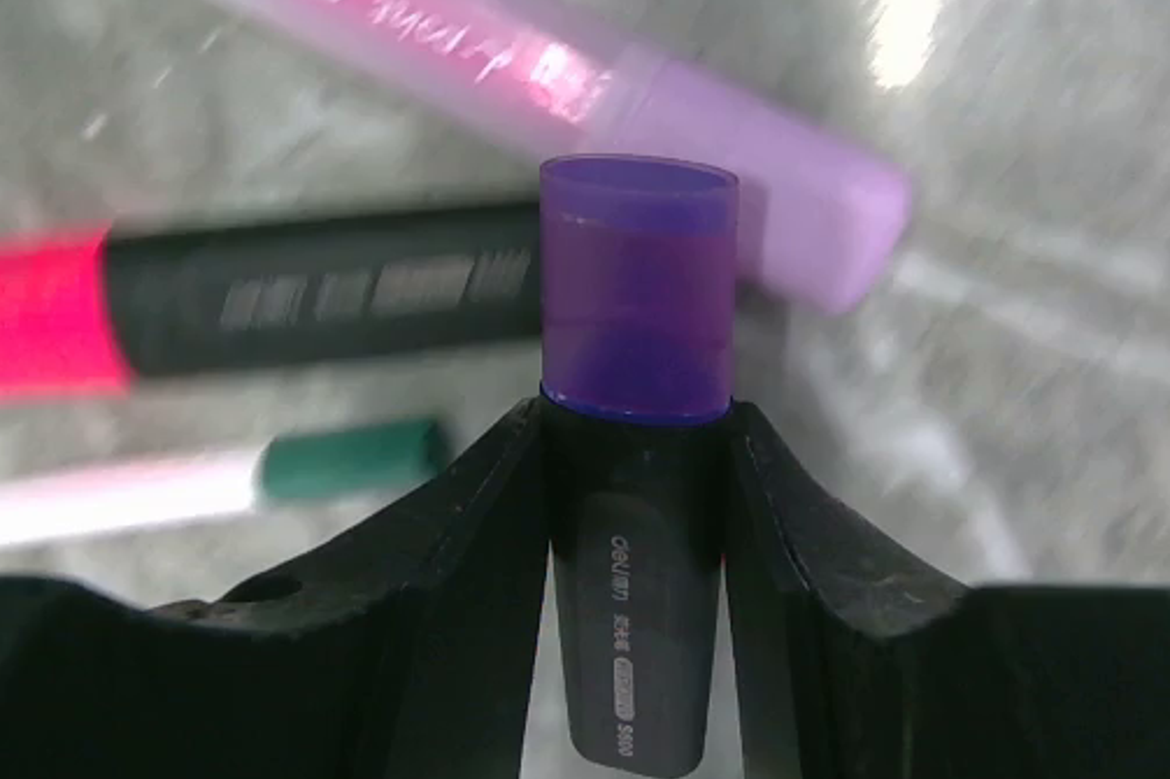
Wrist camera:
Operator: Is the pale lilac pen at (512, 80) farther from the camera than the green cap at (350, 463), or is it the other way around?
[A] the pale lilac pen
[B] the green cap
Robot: [B]
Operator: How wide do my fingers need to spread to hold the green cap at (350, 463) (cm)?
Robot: 1.1 centimetres
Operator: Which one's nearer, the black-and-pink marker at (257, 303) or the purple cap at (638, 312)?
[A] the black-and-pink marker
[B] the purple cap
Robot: [B]
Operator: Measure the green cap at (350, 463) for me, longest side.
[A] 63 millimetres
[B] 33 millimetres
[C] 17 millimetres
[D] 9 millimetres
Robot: [B]
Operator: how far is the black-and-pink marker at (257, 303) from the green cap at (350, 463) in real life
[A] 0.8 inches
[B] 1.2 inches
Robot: [B]
